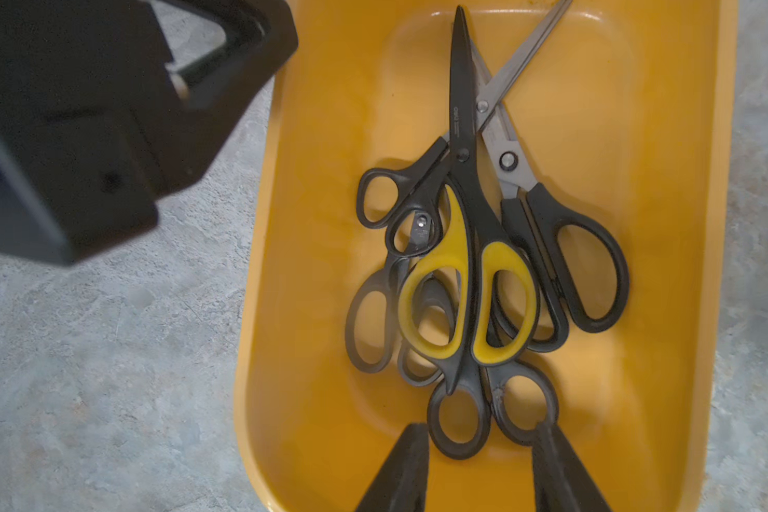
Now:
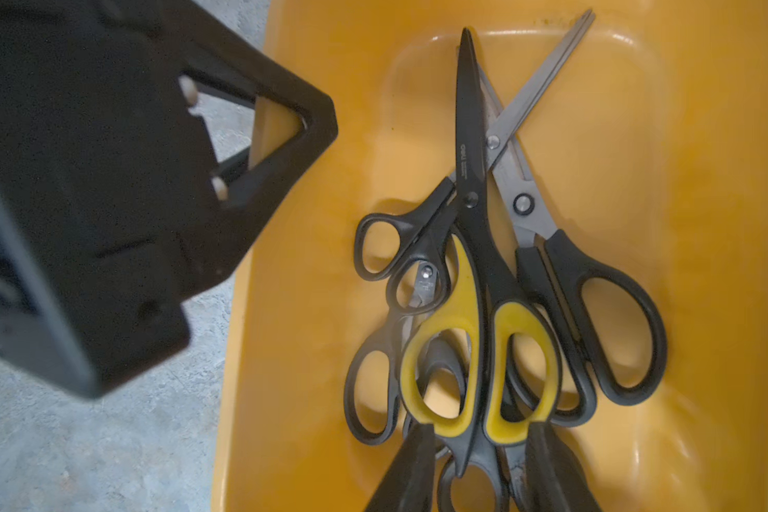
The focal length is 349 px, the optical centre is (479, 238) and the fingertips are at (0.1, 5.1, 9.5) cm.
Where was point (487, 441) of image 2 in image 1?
[473, 364]
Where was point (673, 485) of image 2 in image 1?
[631, 402]
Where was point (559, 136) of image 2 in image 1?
[541, 104]
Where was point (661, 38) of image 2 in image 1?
[626, 18]
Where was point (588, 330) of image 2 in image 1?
[563, 269]
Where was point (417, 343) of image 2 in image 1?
[413, 280]
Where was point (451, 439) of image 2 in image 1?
[442, 361]
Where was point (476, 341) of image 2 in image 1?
[465, 277]
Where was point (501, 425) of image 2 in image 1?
[486, 349]
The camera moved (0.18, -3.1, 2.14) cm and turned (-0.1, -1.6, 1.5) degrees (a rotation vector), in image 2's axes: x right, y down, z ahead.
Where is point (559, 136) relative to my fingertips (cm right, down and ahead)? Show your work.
Match in image 1: (541, 104)
Lens distortion: small, but non-square pixels can throw off triangulation
Estimated depth ~ 16.3 cm
Right of the camera ~ 3.7 cm
Down from the camera ~ -4.4 cm
Offset = (right, down, depth) - fingertips = (3.7, -4.4, 16.3) - (0.1, 5.1, 9.5) = (3.6, -9.5, 6.8) cm
Between the fingers? no
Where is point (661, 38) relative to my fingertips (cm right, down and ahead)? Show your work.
Match in image 1: (626, 18)
Lens distortion: small, but non-square pixels can throw off triangulation
Estimated depth ~ 14.5 cm
Right of the camera ~ 7.6 cm
Down from the camera ~ -7.8 cm
Offset = (right, down, depth) - fingertips = (7.6, -7.8, 14.5) - (0.1, 5.1, 9.5) = (7.5, -12.9, 5.0) cm
Between the fingers? no
